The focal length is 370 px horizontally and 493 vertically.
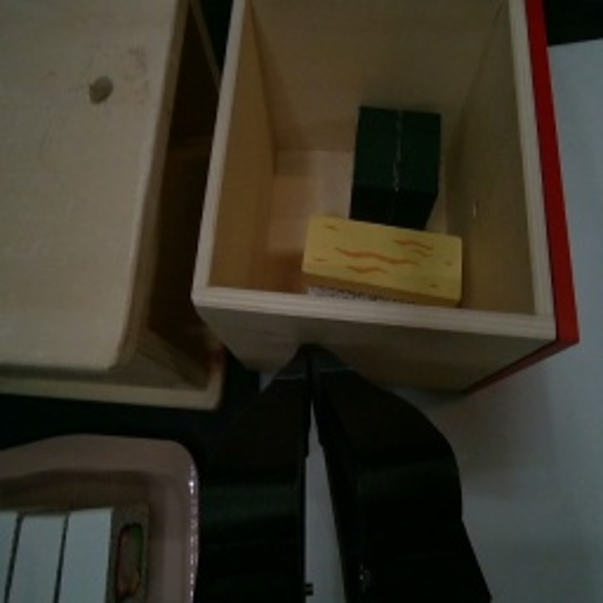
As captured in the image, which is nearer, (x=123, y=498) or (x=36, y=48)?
(x=36, y=48)

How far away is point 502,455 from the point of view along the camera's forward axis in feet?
0.63

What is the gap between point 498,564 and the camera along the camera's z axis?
180 mm

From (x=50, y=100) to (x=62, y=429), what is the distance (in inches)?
5.89

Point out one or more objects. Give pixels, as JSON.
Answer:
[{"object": "yellow block", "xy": [385, 257]}, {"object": "drawer", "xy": [378, 177]}, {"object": "dark green block", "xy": [401, 161]}]

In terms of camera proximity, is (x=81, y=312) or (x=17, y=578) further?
(x=17, y=578)

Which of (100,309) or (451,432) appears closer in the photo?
(100,309)

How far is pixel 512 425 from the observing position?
0.19 m

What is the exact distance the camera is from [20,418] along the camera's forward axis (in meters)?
0.22

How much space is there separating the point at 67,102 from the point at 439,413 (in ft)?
0.65

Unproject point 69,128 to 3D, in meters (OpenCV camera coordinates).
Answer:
(-0.083, -0.047, 0.130)

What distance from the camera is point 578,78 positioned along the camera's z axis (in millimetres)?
238

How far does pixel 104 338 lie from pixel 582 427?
22.6 centimetres

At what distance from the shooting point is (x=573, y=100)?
235mm

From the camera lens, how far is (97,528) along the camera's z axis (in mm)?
167

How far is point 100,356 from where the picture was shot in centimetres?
11.2

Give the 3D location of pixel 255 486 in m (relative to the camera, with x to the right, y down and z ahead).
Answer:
(-0.009, 0.026, 0.071)

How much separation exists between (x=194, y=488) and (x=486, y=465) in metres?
0.15
